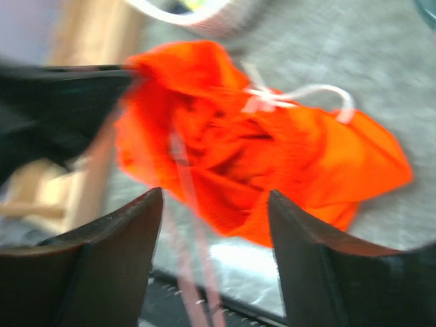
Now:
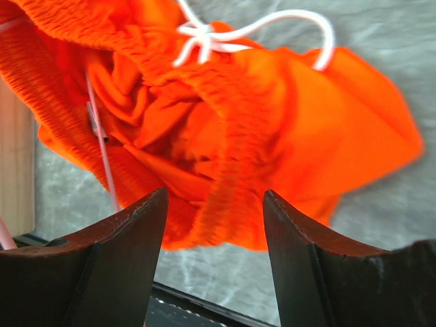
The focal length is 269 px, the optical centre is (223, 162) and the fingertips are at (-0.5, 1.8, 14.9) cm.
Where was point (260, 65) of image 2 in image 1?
[303, 116]
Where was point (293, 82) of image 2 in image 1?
[325, 129]
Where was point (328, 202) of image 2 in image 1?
[347, 209]
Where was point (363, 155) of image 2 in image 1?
[371, 178]
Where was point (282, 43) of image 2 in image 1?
[315, 105]
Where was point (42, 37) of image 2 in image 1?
[153, 89]
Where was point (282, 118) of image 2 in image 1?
[317, 151]
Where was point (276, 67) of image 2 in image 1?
[313, 119]
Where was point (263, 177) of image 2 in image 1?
[301, 190]
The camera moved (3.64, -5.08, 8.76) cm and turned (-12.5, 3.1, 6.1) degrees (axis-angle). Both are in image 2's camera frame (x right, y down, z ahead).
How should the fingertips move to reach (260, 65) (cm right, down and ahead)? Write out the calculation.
Same point in image 1: (303, 116)
Lens distortion: small
With the camera's turn undone = (303, 116) rotated by (12.5, -3.1, -6.1) degrees = (283, 45)
Parallax in x = 283 - 260 = 23 px
Pixels from centre = 283 - 223 = 60 px
Depth = (focal length * move right - pixels from centre * move ahead) / parallax = (269 * 3.64 - 60 * 8.76) / 23 = (979.16 - 525.6) / 23 = 453.56 / 23 = 19.7 cm
Right of the camera = (x - centre x) * depth / focal length = (260 - 223) * 19.7 / 269 = 2.7 cm
Down from the camera = (y - centre y) * depth / focal length = (65 - 162) * 19.7 / 269 = -7.1 cm
Offset = (right, down, depth) - fingertips = (2.7, -7.1, 19.7) - (-0.5, 1.8, 14.9) = (3.2, -8.9, 4.8) cm
Is that point where the fingertips would close? no
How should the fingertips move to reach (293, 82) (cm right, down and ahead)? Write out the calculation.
Same point in image 1: (325, 129)
Lens distortion: small
With the camera's turn undone = (325, 129) rotated by (12.5, -3.1, -6.1) degrees = (306, 58)
Parallax in y = 58 - 82 = -24 px
Pixels from centre = 58 - 162 = -104 px
Depth = (focal length * move down - pixels from centre * move ahead) / parallax = (269 * (-5.08) - (-104) * 8.76) / (-24) = (-1366.52 - (-911.04)) / (-24) = -455.48 / (-24) = 19.0 cm
Right of the camera = (x - centre x) * depth / focal length = (293 - 223) * 19.0 / 269 = 4.9 cm
Down from the camera = (y - centre y) * depth / focal length = (82 - 162) * 19.0 / 269 = -5.7 cm
Offset = (right, down, depth) - fingertips = (4.9, -5.7, 19.0) - (-0.5, 1.8, 14.9) = (5.4, -7.5, 4.1) cm
Is that point where the fingertips would close? no
